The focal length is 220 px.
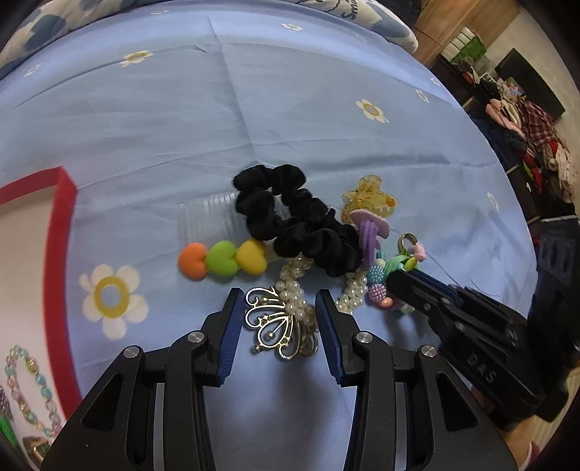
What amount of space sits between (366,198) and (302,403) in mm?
145

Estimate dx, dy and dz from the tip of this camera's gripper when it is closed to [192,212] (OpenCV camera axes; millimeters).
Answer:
(-55, -51, 3)

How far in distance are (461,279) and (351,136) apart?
7.72 inches

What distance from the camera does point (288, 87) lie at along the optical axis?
0.210 m

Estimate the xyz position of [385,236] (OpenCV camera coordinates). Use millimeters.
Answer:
(65, -1, 126)

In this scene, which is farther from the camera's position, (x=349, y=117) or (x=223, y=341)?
(x=349, y=117)

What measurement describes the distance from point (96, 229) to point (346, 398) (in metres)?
0.196

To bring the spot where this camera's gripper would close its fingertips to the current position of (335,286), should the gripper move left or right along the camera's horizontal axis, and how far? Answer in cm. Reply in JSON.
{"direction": "right", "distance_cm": 3.7}

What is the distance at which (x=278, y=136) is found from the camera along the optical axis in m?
0.176

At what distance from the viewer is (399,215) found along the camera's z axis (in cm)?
18.5

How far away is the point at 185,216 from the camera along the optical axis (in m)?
0.132

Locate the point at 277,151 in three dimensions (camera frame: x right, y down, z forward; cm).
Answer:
(-0.2, -7.1, 17.0)

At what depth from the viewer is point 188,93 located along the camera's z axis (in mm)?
170

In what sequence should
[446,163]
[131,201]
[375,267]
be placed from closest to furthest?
[131,201], [375,267], [446,163]

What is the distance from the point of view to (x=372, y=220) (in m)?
0.123

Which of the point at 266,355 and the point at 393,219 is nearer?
the point at 266,355

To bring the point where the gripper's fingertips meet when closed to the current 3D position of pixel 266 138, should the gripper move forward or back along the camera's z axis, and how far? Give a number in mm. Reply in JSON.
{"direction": "forward", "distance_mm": 42}

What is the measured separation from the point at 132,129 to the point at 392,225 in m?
0.238

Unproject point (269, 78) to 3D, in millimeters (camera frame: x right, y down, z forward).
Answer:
(-11, -184, 208)

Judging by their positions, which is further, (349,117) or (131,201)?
(349,117)

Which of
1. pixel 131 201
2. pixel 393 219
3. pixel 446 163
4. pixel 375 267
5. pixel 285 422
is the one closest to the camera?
pixel 285 422

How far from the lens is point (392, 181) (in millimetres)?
200

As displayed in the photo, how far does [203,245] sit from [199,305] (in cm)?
3.6

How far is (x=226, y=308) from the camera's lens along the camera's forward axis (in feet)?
0.324

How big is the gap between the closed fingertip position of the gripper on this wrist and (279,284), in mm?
8

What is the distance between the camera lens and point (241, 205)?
118 mm

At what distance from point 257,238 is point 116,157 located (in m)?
0.130
